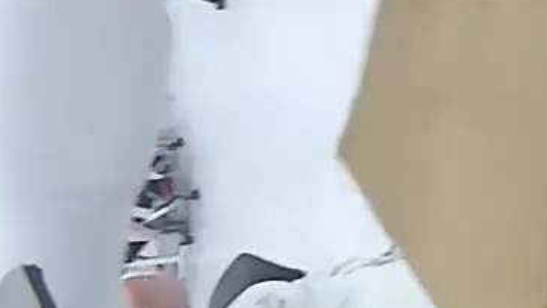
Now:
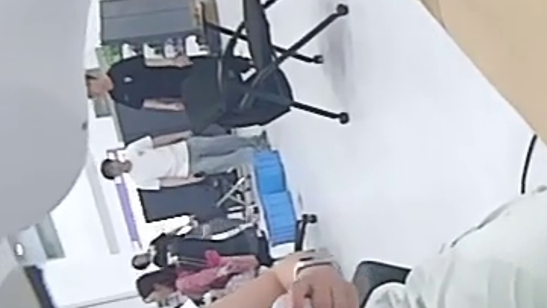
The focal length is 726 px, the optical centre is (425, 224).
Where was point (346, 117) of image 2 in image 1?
[223, 3]
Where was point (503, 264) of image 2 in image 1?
out of view
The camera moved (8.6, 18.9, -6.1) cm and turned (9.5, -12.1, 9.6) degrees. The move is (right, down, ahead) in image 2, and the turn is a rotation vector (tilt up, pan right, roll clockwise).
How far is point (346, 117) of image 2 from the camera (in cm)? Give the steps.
Same point in image 1: (223, 3)
Lens distortion: small
With the camera's turn undone = (223, 3) rotated by (-9.5, 12.1, -9.6) degrees = (363, 156)
Parallax in y = 156 - 117 = 39 px
Pixels from centre = 156 - 224 = -68 px
Depth = (focal length * move down - pixels from centre * move ahead) / parallax = (726 * 18.9 - (-68) * (-6.1)) / 39 = (13721.4 - 414.8) / 39 = 13306.6 / 39 = 341.2 cm
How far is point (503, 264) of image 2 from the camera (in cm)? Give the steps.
Same point in image 1: out of view, so can't triangulate
Depth by eye: about 89.1 cm
